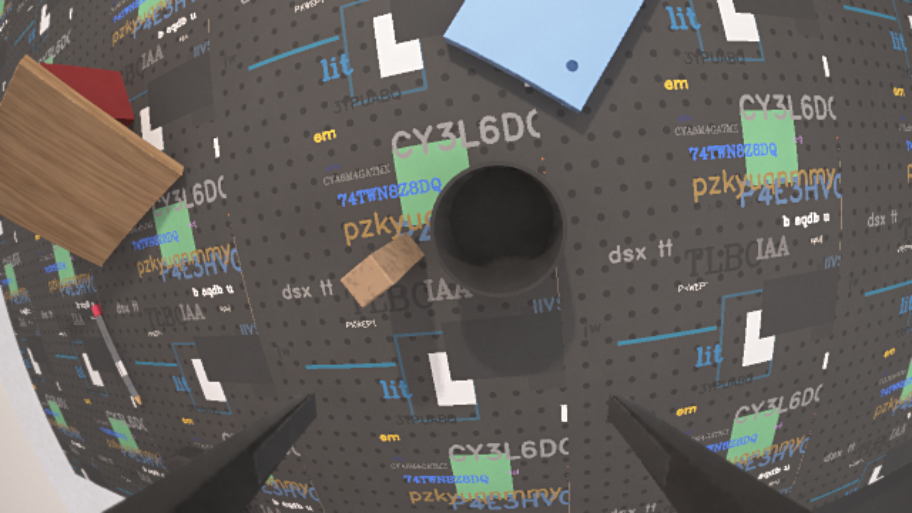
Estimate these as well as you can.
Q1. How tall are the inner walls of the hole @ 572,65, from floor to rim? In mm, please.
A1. 5

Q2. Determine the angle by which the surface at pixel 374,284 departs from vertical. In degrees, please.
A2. 90

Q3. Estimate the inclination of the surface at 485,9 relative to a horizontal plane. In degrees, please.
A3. 0

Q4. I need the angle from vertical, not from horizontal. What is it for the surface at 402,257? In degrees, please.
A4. 0

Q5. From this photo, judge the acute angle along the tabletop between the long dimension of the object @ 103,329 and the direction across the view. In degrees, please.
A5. 69

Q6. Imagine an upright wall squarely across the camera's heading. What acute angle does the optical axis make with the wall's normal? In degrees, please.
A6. 75

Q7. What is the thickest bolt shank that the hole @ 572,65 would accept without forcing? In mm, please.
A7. 6

